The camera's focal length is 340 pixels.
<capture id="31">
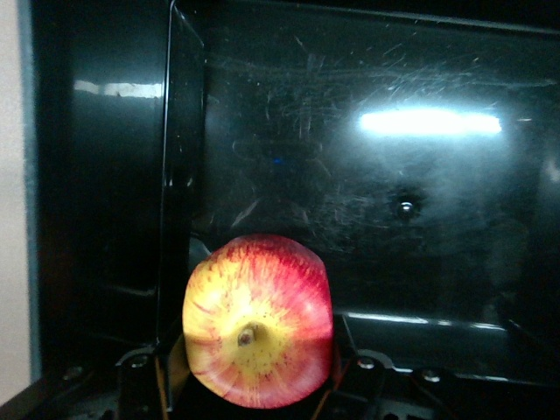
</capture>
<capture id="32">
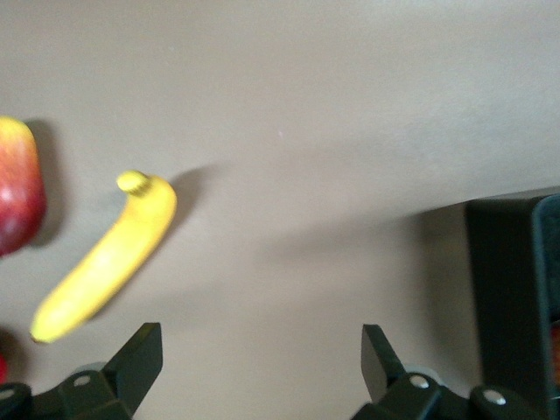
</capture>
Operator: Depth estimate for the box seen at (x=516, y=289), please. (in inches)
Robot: 10.7
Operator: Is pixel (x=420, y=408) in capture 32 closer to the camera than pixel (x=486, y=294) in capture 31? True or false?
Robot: True
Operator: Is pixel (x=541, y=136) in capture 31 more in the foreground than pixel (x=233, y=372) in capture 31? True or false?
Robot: False
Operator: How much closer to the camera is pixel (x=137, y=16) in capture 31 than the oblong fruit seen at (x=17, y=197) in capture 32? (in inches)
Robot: 5.0
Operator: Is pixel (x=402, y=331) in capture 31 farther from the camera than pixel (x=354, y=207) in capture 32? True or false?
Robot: False
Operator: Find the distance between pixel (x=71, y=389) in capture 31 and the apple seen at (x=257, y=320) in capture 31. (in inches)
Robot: 2.5
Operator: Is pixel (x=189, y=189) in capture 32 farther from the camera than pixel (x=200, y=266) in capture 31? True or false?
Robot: True
